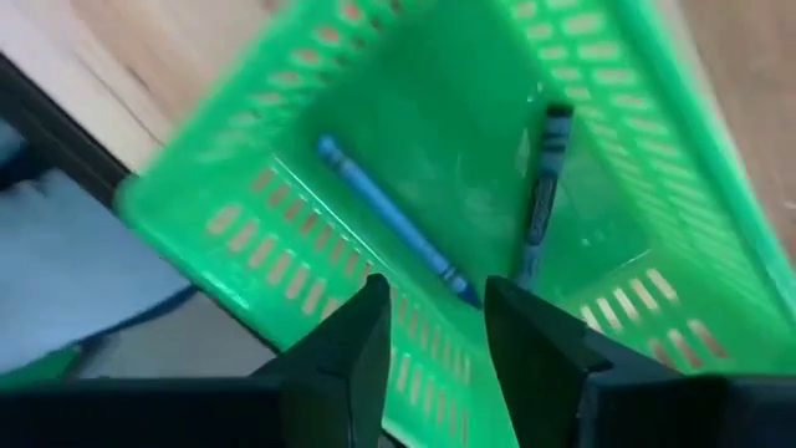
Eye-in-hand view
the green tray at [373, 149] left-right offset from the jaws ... left: 22 millimetres
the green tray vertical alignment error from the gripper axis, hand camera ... up: 30 millimetres
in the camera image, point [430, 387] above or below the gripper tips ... below
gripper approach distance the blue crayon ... 49 millimetres
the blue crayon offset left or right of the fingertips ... left: 13 millimetres
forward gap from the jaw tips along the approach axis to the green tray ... 47 millimetres
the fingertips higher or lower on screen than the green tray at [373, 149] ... lower
